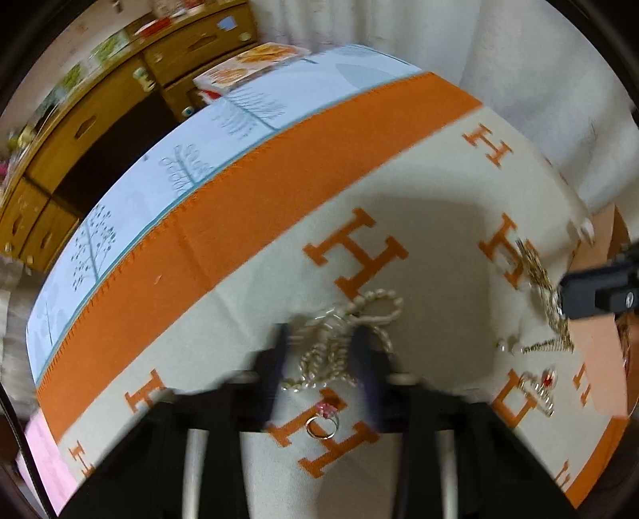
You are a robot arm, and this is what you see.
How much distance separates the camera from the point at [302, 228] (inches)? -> 5.9
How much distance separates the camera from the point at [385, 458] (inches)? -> 4.2
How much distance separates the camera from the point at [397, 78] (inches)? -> 7.9
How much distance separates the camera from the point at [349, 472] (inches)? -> 4.1
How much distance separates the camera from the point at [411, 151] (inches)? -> 6.4
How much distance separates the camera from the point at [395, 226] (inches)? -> 5.7
